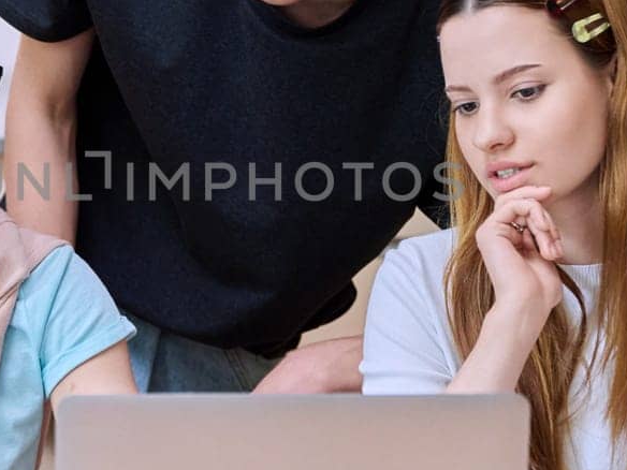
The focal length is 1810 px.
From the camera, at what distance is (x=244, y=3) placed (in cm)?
195

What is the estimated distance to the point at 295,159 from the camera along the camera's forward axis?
6.52 ft

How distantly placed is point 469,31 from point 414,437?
692mm

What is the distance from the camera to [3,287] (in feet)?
5.48

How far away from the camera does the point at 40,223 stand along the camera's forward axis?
2.02 meters

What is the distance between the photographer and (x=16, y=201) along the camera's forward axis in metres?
2.01

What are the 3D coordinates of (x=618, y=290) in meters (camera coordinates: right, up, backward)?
(0.28, -0.05, -1.71)

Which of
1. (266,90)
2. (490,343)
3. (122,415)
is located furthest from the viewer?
(266,90)

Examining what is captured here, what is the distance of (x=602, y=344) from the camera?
1713 millimetres

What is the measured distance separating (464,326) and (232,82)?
16.8 inches

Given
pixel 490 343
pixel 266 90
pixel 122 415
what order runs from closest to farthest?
pixel 122 415 → pixel 490 343 → pixel 266 90

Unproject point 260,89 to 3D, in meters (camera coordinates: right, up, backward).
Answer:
(-0.06, 0.16, -1.96)

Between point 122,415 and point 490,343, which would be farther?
point 490,343

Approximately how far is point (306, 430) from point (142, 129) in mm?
1006

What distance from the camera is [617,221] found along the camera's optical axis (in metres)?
1.70

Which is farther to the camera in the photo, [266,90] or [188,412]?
[266,90]

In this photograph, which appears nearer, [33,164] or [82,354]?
[82,354]

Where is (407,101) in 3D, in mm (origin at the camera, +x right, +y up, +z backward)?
(102, 146, -1984)

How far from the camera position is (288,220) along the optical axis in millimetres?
2004

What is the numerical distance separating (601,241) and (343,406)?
0.75 metres

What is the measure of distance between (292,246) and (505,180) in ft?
1.32

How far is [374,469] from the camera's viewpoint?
108 cm

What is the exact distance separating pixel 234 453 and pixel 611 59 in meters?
0.78
